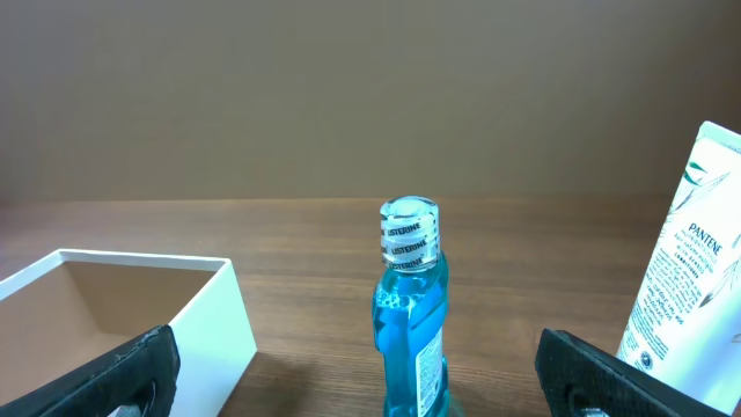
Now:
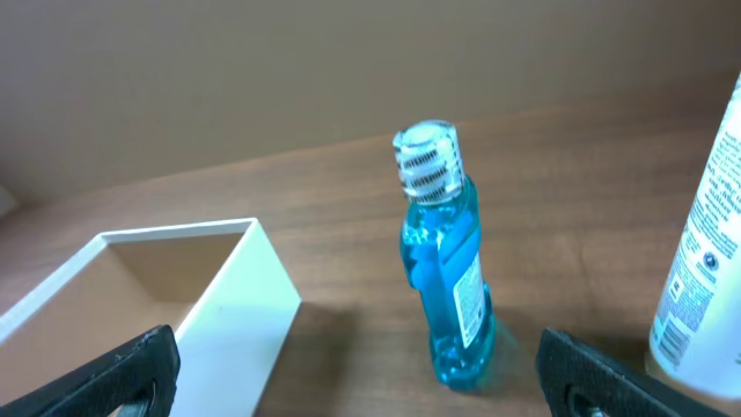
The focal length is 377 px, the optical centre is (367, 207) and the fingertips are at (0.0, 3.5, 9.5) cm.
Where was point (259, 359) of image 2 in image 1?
[204, 406]
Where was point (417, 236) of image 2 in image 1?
[390, 301]
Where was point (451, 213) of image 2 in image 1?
[422, 283]
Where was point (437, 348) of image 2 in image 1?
[391, 415]
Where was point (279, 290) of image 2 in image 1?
[238, 335]
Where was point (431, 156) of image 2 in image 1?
[413, 229]
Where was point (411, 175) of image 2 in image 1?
[393, 243]
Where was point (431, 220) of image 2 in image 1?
[404, 287]
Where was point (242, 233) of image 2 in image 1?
[214, 272]
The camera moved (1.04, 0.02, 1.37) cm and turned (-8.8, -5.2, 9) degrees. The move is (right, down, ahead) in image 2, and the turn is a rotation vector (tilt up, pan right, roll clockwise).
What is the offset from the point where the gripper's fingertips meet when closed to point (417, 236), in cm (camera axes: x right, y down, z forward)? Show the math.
Same point in image 1: (390, 301)
Lens distortion: small
Corrected for the turn = (390, 301) rotated by (8.8, 5.2, -9) degrees = (433, 235)
Shift in x = 433 − 417 = 16 px
Pixels from centre = 433 − 367 = 66 px
Depth = (focal length × move right − pixels from centre × move ahead) ÷ shift = (377 × 1.04 − 66 × 1.37) ÷ 16 = (392.08 − 90.42) ÷ 16 = 301.66 ÷ 16 = 18.9 cm
Right of the camera = (x − centre x) × depth ÷ focal length = (417 − 367) × 18.9 ÷ 377 = 2.5 cm
Down from the camera = (y − centre y) × depth ÷ focal length = (236 − 207) × 18.9 ÷ 377 = 1.5 cm
From the fingertips = (right, down, depth) − fingertips = (2.5, 1.5, 18.9) − (0.0, 3.5, 9.5) = (2.5, -2.0, 9.4) cm
Between the fingers? no
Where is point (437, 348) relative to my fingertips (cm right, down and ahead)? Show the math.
Same point in image 1: (391, 415)
Lens distortion: small
Corrected for the turn = (391, 415) rotated by (8.8, 5.2, -9) degrees = (449, 339)
Shift in x = 449 − 437 = 12 px
Pixels from centre = 449 − 367 = 82 px
Depth = (focal length × move right − pixels from centre × move ahead) ÷ shift = (377 × 1.04 − 82 × 1.37) ÷ 12 = (392.08 − 112.34) ÷ 12 = 279.74 ÷ 12 = 23.3 cm
Right of the camera = (x − centre x) × depth ÷ focal length = (437 − 367) × 23.3 ÷ 377 = 4.3 cm
Down from the camera = (y − centre y) × depth ÷ focal length = (348 − 207) × 23.3 ÷ 377 = 8.7 cm
From the fingertips = (right, down, depth) − fingertips = (4.3, 8.7, 23.3) − (0.0, 3.5, 9.5) = (4.3, 5.2, 13.8) cm
Between the fingers? no
